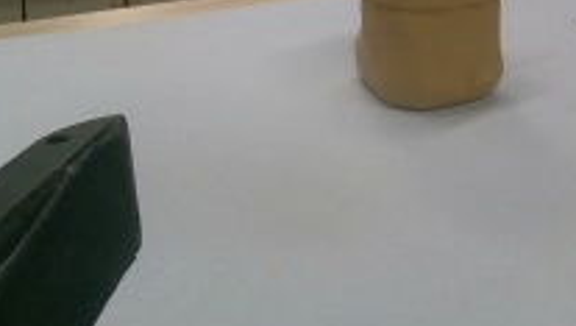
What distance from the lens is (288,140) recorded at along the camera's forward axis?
303 millimetres

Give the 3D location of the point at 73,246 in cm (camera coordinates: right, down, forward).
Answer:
(-2.7, 1.0, 8.1)

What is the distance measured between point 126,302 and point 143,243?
0.030 metres

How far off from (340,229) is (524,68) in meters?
0.202

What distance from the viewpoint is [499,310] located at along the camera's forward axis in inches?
8.16

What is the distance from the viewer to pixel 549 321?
202 millimetres

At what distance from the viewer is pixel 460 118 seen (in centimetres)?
31.8

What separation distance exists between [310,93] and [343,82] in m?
0.024

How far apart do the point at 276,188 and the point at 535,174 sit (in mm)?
120

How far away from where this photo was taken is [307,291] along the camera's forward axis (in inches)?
8.60

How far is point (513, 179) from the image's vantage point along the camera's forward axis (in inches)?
10.67

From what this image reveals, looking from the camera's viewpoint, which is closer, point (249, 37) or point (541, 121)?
point (541, 121)

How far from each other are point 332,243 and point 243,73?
0.527ft

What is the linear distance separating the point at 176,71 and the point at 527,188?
0.709ft

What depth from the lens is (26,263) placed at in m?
0.072

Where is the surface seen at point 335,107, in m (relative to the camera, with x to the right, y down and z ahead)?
(0.027, -0.031, 0.332)

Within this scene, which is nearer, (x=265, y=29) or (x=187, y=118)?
(x=187, y=118)

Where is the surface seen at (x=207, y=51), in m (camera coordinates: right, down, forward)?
(-0.052, -0.073, 0.397)

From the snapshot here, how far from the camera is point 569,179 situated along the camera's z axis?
0.881ft

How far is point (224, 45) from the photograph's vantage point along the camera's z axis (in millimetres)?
406

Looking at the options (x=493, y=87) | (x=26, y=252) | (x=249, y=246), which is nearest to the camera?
(x=26, y=252)

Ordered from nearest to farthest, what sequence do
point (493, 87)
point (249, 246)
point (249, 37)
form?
1. point (249, 246)
2. point (493, 87)
3. point (249, 37)

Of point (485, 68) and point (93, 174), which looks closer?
point (93, 174)
